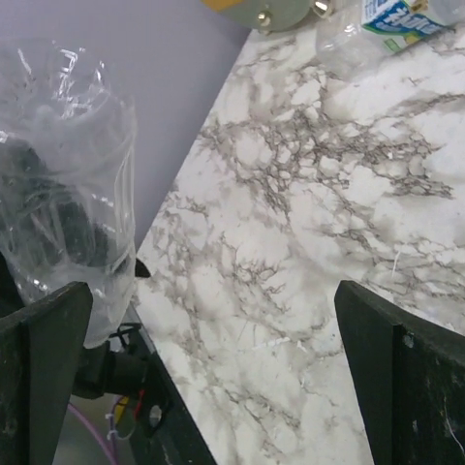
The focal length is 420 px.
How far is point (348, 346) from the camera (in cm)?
13.6
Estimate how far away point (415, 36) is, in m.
0.448
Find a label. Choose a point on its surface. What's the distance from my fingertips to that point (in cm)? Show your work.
Where the fingertips would meet: at (210, 287), depth: about 14.9 cm
Label: at (399, 21), depth: about 43.5 cm
Ahead = object depth - fingertip depth = 43.5 - 14.9 = 28.6 cm
Right of the fingertips: about 18.4 cm
Down from the fingertips: about -24.2 cm
Total distance = sqrt(ahead^2 + right^2 + down^2) = sqrt(28.6^2 + 18.4^2 + (-24.2)^2) = 41.7 cm
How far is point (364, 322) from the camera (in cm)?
12.0
